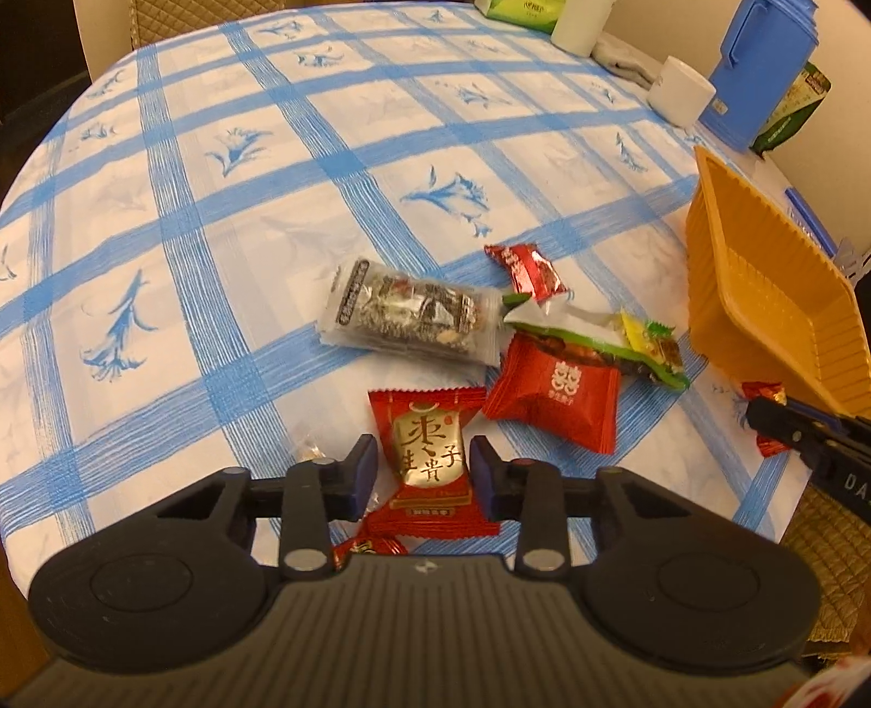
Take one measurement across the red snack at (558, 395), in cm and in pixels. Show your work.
Actual span ≈ 3.4 cm
Endpoints: (547, 431), (570, 362)
Span in pixels = √((570 - 547)² + (431 - 362)²) = 73 px
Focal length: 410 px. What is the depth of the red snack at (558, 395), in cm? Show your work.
Depth = focal length · actual span / span in pixels = 410 · 3.4 / 73 = 19.1 cm
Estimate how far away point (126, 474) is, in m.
0.14
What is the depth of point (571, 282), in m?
0.24
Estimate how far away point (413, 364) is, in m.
0.20
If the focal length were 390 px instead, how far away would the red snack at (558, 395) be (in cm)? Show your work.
Depth = focal length · actual span / span in pixels = 390 · 3.4 / 73 = 18.2 cm
